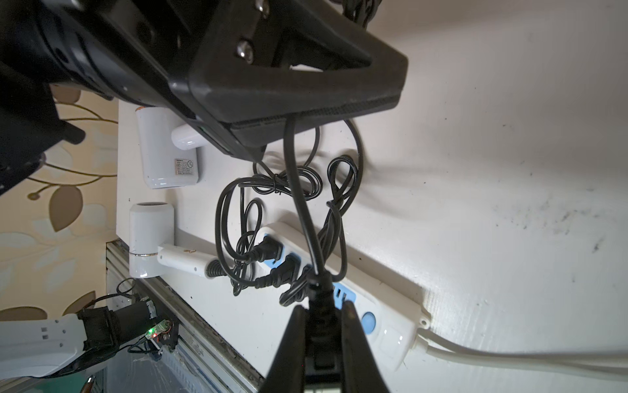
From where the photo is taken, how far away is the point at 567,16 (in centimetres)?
14.1

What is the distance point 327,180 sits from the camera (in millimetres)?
238

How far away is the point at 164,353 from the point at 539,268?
2.063 feet

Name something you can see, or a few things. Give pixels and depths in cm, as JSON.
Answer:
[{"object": "black plug", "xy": [321, 316], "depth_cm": 8.9}, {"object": "strip", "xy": [384, 327], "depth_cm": 18.8}]

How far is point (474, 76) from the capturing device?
0.168 m

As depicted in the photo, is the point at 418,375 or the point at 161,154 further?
the point at 161,154

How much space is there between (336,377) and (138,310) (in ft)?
1.822

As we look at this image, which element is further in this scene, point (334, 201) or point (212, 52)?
point (334, 201)

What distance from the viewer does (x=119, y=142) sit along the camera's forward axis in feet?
1.755

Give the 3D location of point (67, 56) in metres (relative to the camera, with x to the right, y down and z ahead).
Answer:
(-0.106, -0.053, 0.093)

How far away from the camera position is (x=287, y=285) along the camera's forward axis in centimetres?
27.5

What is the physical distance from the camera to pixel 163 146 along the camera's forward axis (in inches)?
12.50

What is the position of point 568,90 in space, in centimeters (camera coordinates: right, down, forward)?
(16.3, -6.2, 14.3)

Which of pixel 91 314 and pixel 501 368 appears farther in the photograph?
pixel 91 314

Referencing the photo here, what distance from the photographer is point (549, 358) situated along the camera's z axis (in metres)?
0.155

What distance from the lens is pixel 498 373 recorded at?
0.171 m

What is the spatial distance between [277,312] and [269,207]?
0.425ft

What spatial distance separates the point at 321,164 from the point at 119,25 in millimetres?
181
